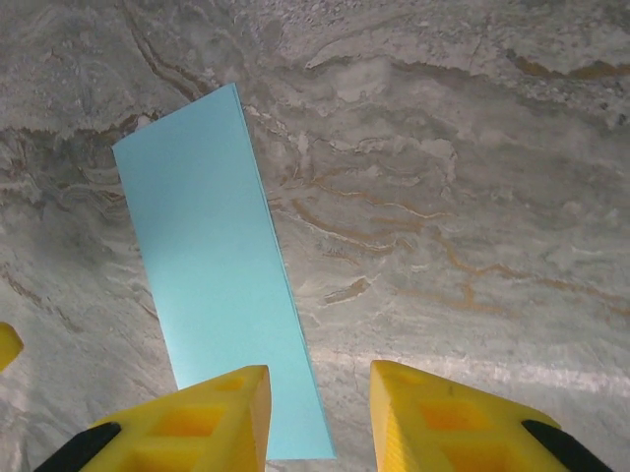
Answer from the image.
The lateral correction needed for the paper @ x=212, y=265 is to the left.
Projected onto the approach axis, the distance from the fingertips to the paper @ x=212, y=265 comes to 12 cm.
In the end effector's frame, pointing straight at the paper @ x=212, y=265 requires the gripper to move down.
